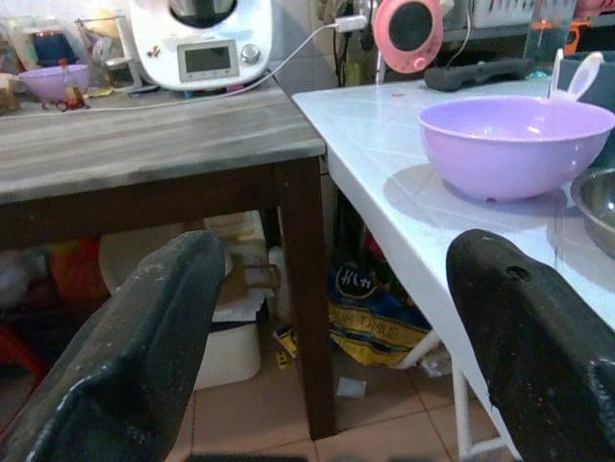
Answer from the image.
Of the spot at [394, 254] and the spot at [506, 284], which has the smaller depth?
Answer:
The spot at [506, 284].
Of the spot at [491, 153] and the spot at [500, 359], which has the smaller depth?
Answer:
The spot at [500, 359].
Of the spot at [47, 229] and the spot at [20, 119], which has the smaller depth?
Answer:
The spot at [47, 229].
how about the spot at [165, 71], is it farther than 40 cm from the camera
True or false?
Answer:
True.
